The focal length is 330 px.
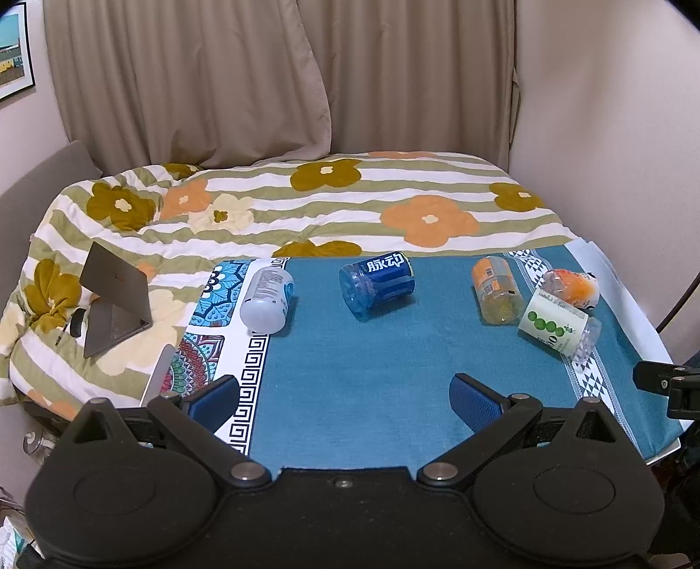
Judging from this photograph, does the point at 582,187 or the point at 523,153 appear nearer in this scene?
the point at 582,187

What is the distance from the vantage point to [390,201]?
1.026 m

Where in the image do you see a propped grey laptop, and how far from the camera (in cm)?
[114,298], 63.6 cm

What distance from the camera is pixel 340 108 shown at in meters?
1.320

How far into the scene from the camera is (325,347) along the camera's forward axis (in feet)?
1.355

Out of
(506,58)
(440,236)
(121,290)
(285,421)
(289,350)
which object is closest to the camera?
(285,421)

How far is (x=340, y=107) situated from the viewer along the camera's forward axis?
1.314 meters

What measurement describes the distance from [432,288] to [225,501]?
457 mm

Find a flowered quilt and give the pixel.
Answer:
[350,206]

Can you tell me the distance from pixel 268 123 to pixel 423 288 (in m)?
1.220

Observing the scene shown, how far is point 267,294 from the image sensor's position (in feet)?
1.318

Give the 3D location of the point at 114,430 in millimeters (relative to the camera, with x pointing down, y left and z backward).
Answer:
(35, 63, -68)

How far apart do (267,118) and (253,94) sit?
0.447 ft

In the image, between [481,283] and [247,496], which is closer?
[247,496]

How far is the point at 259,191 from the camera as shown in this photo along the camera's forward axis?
113.9 centimetres

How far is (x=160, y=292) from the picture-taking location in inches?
31.81

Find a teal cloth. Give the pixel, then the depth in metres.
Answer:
[372, 377], 0.379 metres

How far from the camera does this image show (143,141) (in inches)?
50.14

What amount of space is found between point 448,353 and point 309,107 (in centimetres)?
120.2

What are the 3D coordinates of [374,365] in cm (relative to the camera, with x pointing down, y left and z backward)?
(7.5, -3.6, -39.0)
